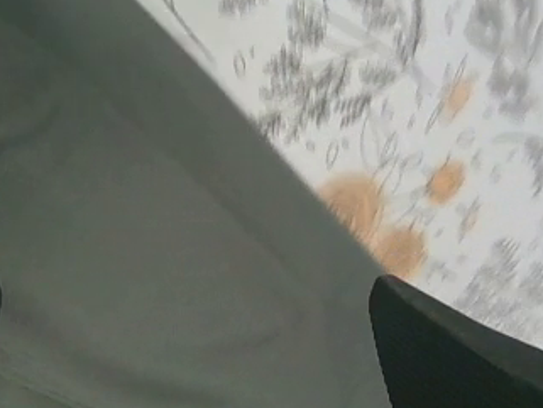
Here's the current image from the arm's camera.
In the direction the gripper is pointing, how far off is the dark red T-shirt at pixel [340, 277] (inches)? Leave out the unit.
not visible
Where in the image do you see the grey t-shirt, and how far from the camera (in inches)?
[48, 236], 8.6 inches
